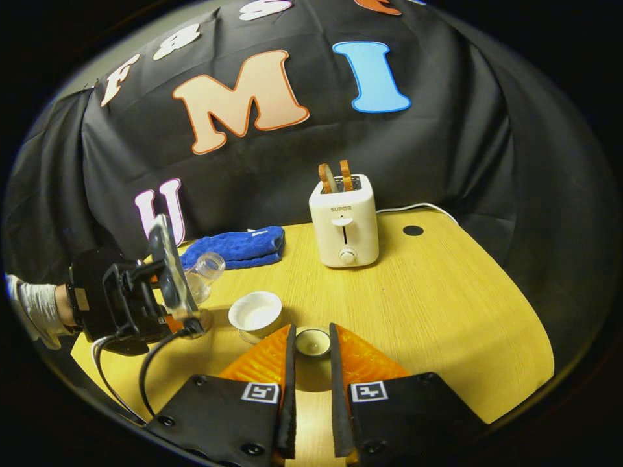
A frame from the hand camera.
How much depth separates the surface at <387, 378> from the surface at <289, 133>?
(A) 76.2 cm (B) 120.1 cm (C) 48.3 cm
(C)
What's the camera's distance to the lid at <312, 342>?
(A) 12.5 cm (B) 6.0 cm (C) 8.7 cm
(A)
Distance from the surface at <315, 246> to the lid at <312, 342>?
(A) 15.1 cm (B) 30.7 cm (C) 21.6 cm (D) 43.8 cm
(D)
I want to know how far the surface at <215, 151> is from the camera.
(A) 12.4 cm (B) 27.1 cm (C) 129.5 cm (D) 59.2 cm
(D)
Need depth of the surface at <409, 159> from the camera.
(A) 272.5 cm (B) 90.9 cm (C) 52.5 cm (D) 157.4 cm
(C)
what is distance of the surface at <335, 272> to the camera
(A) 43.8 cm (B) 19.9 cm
(A)
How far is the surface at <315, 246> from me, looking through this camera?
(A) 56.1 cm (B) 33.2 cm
(A)
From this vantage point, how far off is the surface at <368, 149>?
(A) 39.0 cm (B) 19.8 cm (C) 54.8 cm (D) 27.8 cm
(C)
